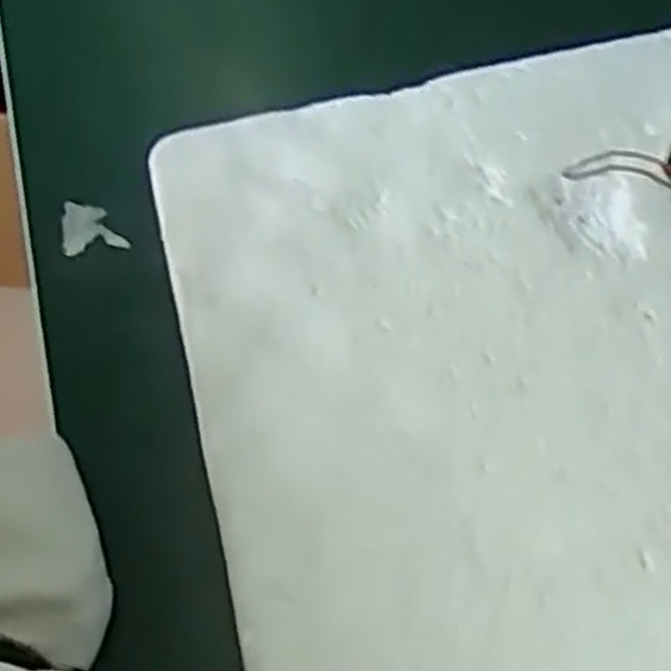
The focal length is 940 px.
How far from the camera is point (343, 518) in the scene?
0.889 feet

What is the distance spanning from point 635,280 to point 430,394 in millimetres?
80

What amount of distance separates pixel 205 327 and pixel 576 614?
0.151 metres

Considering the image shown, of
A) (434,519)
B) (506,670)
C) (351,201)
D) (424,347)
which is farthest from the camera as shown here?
(351,201)

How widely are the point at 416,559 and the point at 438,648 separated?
0.026 m

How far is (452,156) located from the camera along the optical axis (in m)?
0.337

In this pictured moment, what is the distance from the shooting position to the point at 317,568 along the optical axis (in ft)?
0.862

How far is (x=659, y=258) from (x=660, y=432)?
6.4 centimetres

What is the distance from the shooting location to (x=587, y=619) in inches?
9.71

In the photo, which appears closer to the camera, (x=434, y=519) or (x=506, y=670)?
(x=506, y=670)

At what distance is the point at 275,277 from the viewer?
32.1 cm

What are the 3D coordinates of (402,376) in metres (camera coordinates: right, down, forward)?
(0.021, 0.013, 0.295)

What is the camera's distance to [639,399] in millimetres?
281

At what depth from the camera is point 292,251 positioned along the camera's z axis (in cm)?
32.6

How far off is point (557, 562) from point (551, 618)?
0.016 m

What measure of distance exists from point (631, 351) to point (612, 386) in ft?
0.047

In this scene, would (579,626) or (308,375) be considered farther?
(308,375)

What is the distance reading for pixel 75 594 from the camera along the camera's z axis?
256 mm

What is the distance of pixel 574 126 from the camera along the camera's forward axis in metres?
0.337

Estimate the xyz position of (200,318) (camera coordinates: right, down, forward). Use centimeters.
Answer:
(-4.4, -0.5, 32.1)

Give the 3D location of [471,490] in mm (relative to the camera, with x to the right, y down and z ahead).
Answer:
(40, 46, 273)

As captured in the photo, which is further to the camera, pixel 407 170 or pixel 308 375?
pixel 407 170

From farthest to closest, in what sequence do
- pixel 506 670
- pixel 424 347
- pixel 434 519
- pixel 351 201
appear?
pixel 351 201 → pixel 424 347 → pixel 434 519 → pixel 506 670
